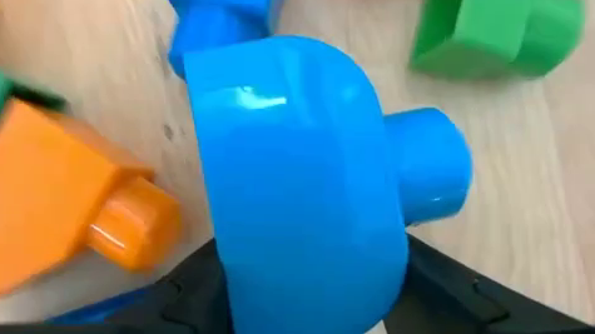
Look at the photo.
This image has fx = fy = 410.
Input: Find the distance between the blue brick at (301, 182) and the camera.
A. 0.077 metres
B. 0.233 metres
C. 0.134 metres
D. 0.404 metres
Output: A. 0.077 metres
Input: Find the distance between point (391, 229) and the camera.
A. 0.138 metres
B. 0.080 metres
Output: B. 0.080 metres
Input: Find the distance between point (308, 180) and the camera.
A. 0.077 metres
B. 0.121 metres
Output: A. 0.077 metres
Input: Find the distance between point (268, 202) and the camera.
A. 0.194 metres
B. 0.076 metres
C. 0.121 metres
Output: B. 0.076 metres
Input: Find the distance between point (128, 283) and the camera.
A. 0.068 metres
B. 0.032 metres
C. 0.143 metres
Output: C. 0.143 metres
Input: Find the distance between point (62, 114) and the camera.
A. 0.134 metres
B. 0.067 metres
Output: A. 0.134 metres
